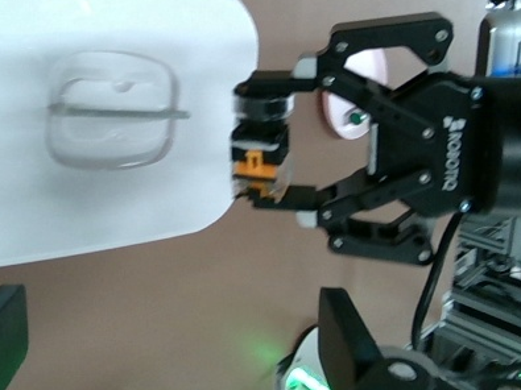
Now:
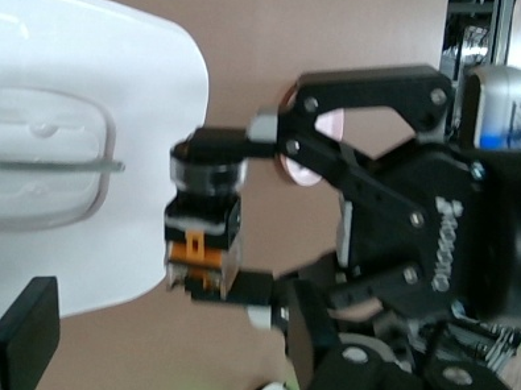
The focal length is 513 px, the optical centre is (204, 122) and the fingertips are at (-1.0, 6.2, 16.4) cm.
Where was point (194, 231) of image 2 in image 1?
[253, 150]
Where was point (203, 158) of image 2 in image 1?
[259, 93]
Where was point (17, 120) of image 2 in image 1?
[101, 78]
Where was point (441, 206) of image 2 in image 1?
[448, 122]
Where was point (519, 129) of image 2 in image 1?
out of view
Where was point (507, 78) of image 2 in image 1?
[513, 21]
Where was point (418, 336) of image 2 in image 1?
[434, 229]
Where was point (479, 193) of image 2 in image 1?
[476, 110]
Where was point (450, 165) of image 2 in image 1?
[453, 89]
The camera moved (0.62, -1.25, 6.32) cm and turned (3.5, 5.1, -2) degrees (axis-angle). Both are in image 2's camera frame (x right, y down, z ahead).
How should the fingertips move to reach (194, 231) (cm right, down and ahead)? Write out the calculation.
Same point in image 1: (253, 150)
Lens distortion: small
With the camera's turn undone = (253, 150) rotated by (-3.5, -5.1, 2) degrees = (206, 182)
Parallax in y = 182 - 231 = -49 px
Pixels from centre = 182 - 122 = 60 px
Depth = (focal length * move down - pixels from centre * move ahead) / parallax = (513 * (-1.25) - 60 * 6.32) / (-49) = (-641.25 - 379.2) / (-49) = -1020.45 / (-49) = 20.8 cm
Right of the camera = (x - centre x) * depth / focal length = (194 - 204) * 20.8 / 513 = -0.4 cm
Down from the camera = (y - centre y) * depth / focal length = (231 - 122) * 20.8 / 513 = 4.4 cm
From the fingertips = (right, down, depth) - fingertips = (-0.4, 4.4, 20.8) - (-1.0, 6.2, 16.4) = (0.6, -1.8, 4.4) cm
Between the fingers? no
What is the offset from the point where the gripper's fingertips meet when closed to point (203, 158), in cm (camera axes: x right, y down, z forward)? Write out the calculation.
Same point in image 1: (259, 93)
Lens distortion: small
With the camera's turn undone = (259, 93) rotated by (-3.5, -5.1, 2) degrees = (214, 126)
Parallax in y = 126 - 158 = -32 px
Pixels from centre = 126 - 122 = 4 px
Depth = (focal length * move down - pixels from centre * move ahead) / parallax = (513 * (-1.25) - 4 * 6.32) / (-32) = (-641.25 - 25.28) / (-32) = -666.53 / (-32) = 20.8 cm
Right of the camera = (x - centre x) * depth / focal length = (203 - 204) * 20.8 / 513 = 0.0 cm
Down from the camera = (y - centre y) * depth / focal length = (158 - 122) * 20.8 / 513 = 1.5 cm
From the fingertips = (right, down, depth) - fingertips = (0.0, 1.5, 20.8) - (-1.0, 6.2, 16.4) = (1.0, -4.7, 4.4) cm
Between the fingers? no
